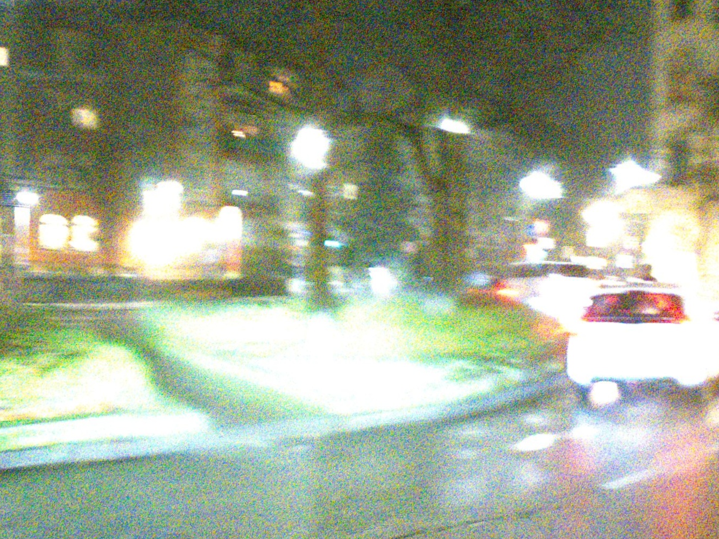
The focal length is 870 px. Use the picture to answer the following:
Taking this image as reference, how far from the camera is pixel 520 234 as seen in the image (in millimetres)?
41175

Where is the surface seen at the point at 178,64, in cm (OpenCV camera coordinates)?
(-234, -254, 1115)

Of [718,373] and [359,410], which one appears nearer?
[359,410]

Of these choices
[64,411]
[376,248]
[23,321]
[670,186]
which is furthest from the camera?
[376,248]

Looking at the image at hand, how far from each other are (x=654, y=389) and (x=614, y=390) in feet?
1.52

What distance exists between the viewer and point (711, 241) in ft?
122

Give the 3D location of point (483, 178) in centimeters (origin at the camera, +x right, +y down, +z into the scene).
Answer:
(296, -208, 2101)

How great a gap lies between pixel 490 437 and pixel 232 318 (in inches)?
268

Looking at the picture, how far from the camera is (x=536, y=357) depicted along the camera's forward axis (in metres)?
14.0

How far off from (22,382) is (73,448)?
796 mm

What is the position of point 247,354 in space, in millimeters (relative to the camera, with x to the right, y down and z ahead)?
(-1617, 1176, 12490)

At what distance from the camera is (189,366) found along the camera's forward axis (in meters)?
12.1

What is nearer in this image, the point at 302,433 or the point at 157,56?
the point at 302,433

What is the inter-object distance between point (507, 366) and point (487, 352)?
180 centimetres

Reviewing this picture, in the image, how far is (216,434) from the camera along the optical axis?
7.77 m

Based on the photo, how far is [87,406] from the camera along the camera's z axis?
24.6 ft

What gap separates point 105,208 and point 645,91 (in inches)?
1417

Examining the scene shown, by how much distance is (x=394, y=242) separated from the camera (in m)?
68.9

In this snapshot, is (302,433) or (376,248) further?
(376,248)

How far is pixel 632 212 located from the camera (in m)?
40.6

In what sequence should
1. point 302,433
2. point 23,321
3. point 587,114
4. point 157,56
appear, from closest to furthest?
point 302,433, point 23,321, point 157,56, point 587,114

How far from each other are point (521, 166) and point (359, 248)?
46.9 metres

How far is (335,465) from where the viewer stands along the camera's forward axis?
7.15 meters
